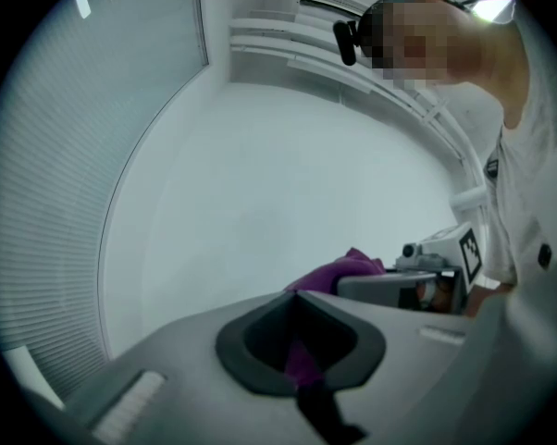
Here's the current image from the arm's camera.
[request] Quick one: depth of the surface at (167,231), in inches?
[reply] 26.7
[request] How far into the scene is the surface at (302,234), counting from the camera, in inches?
[reply] 29.5
[request] depth check: the surface at (398,181) vs the surface at (165,185), which is farther
[reply] surface at (398,181)
[request] Not the pixel distance, the real one: how far is the surface at (245,240) from the surface at (398,181), in inches?
[reply] 49.3
[request] camera to the surface at (184,252) longer than camera to the surface at (343,171)?
[reply] no
[request] I'd like the distance from the camera to the surface at (245,240). Report lengths in inches.
[reply] 28.2
[request] How far apart, point to point, are the surface at (343,171) and the surface at (167,231), in inches?
[reply] 45.2
